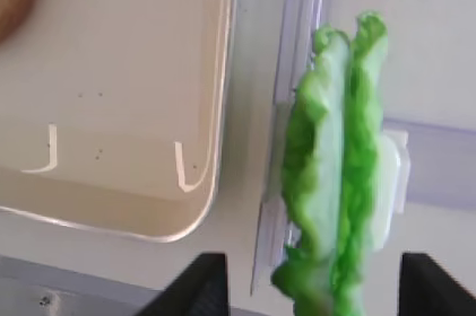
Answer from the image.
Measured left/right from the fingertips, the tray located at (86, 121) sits 102 mm left.
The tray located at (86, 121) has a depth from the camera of 253 mm.
